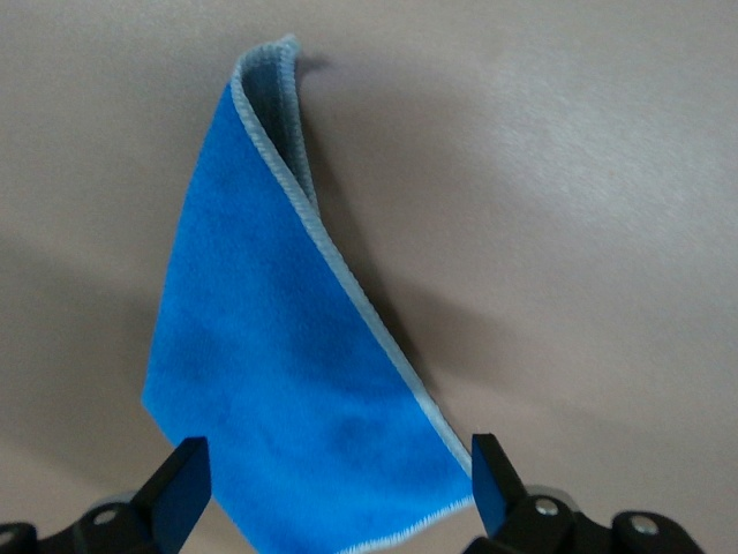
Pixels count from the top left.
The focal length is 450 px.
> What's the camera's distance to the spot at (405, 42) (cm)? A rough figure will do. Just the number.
16
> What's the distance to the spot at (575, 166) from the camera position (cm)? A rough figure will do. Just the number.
16
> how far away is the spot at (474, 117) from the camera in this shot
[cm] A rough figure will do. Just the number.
16
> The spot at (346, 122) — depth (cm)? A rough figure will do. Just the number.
17
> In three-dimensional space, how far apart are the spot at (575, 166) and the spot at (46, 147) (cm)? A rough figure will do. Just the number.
22
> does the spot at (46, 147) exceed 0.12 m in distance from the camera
yep
